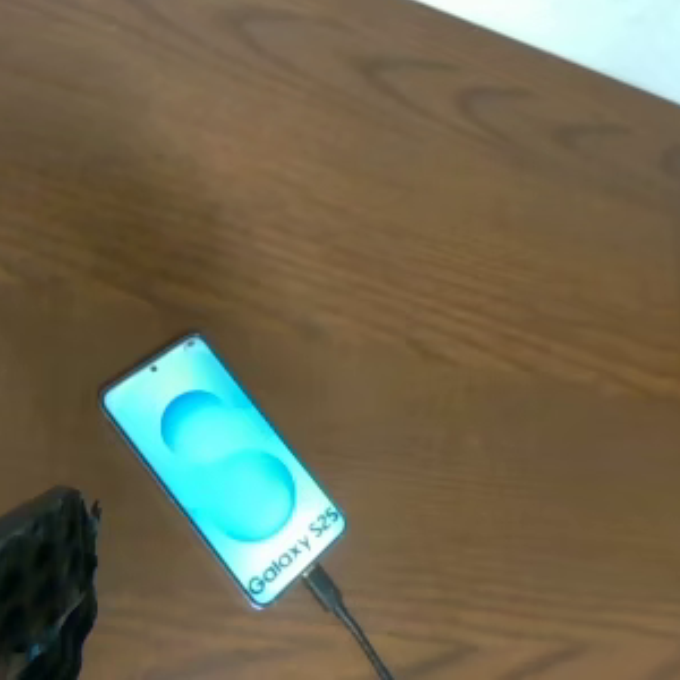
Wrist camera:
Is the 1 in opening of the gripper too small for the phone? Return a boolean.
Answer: True
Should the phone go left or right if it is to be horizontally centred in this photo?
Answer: Right
